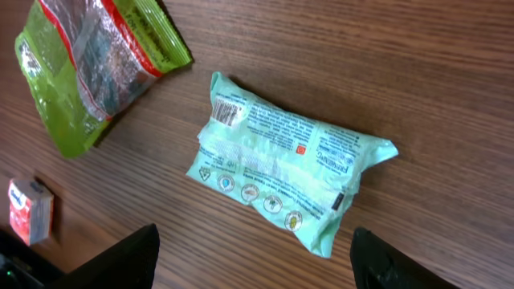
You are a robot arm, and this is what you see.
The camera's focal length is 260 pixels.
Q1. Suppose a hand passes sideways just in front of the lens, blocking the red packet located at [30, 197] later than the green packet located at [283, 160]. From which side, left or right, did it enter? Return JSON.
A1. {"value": "right"}

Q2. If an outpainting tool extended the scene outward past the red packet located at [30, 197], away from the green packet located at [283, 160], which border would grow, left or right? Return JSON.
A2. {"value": "left"}

